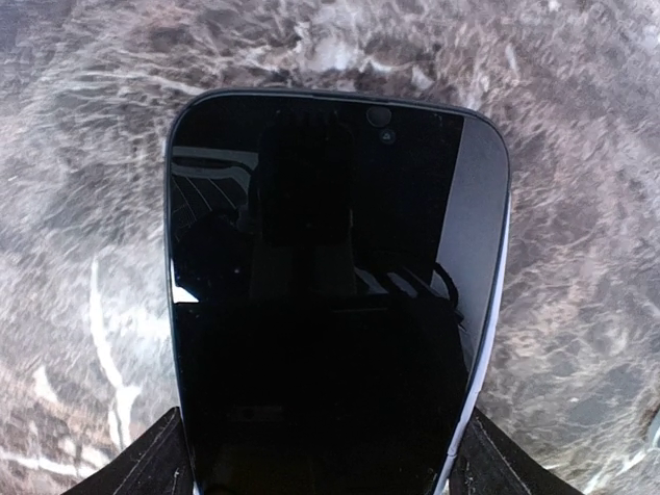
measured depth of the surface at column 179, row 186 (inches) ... 3.1
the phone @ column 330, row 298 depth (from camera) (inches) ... 3.1
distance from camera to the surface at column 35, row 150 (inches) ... 3.4
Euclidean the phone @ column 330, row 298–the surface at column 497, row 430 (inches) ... 2.2
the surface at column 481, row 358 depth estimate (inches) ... 3.2
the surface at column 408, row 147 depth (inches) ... 3.0
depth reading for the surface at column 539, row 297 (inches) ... 3.7
